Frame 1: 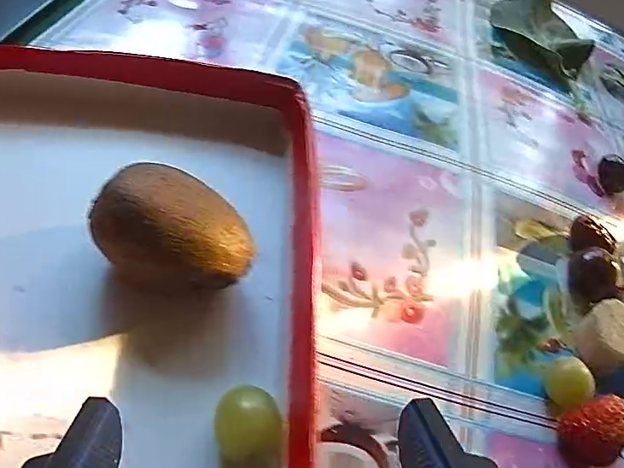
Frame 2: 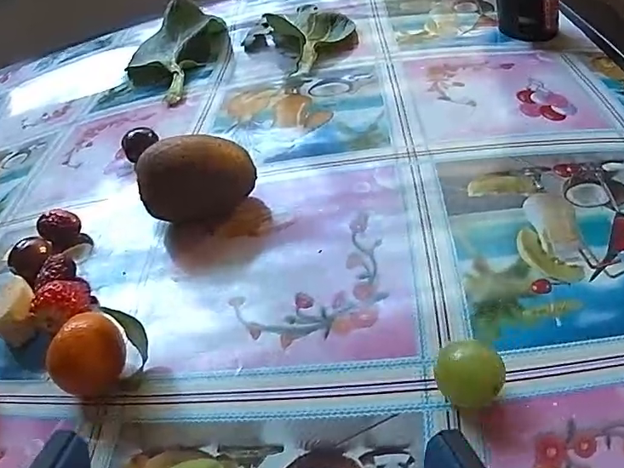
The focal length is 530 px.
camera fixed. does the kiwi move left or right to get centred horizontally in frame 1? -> right
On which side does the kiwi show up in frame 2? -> left
